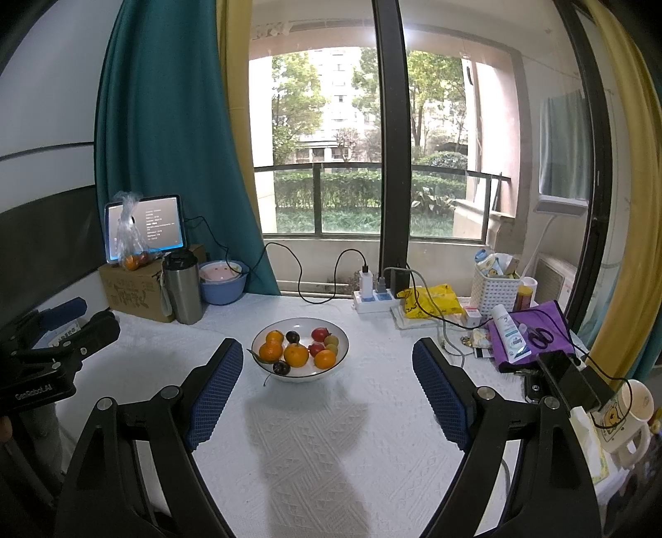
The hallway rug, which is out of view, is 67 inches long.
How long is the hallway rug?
The hallway rug is 67 inches long.
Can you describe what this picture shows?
A white-covered table by a window holds a bowl of fruit, a cardboard box, a metal flask and various small items, with black gripper parts in the foreground.
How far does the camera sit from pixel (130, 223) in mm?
510
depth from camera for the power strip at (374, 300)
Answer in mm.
597
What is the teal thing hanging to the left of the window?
A curtain
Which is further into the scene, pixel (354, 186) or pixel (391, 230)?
pixel (354, 186)
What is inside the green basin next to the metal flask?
The basin is blue, not green; something pinkish is in it.
